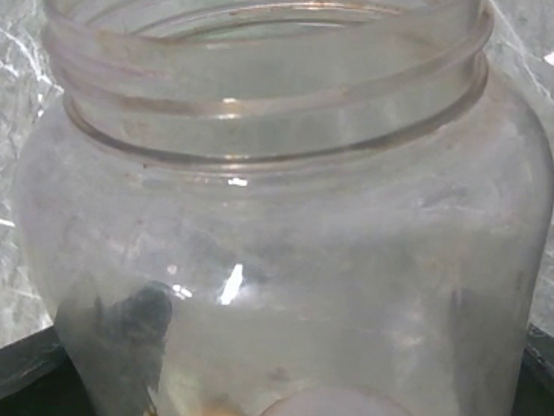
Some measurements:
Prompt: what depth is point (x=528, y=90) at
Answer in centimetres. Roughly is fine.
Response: 33 cm

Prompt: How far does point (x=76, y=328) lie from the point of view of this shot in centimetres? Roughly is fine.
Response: 11 cm

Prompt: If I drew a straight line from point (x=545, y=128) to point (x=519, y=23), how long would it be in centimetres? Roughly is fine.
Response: 7 cm

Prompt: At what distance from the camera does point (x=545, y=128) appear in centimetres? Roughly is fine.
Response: 32 cm

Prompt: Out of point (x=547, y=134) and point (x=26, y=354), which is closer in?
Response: point (x=26, y=354)

